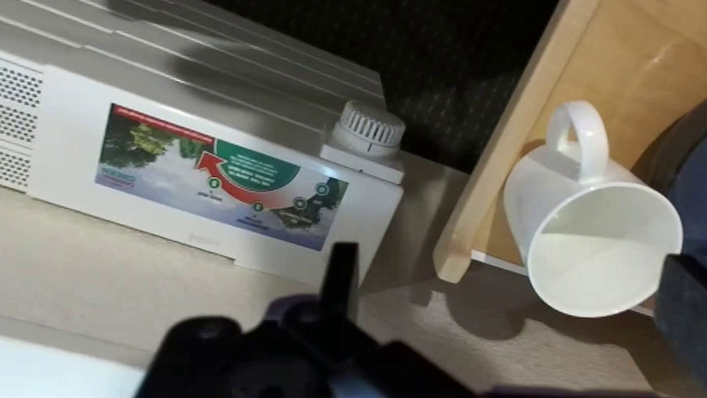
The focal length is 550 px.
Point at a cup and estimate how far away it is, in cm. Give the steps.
Position in the image: (596, 225)
Opposite edges: (528, 153), (644, 299)
Size in pixels = √((644 − 528)² + (299 − 153)²) = 186 px
Real size ≈ 12.2 cm
Distance from the camera = focal length × real size / size in pixels = 550 × 12.2 / 186 = 36.1 cm
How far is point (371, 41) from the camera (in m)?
1.080
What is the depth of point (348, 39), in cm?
107.5
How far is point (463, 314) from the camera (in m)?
0.617
